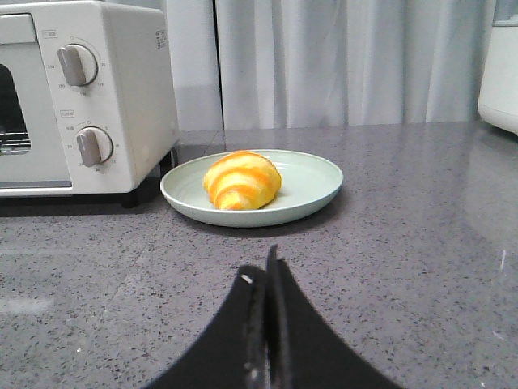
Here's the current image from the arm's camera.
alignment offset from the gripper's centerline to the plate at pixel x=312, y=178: right: 2.4 in / down: 3.4 in
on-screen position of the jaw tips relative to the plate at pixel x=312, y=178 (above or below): below
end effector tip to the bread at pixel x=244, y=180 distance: 11.0 in
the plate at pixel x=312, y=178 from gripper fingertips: 14.2 in
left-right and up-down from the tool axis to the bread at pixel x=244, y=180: left: 0.7 in / down: 2.5 in
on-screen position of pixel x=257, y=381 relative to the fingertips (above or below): below
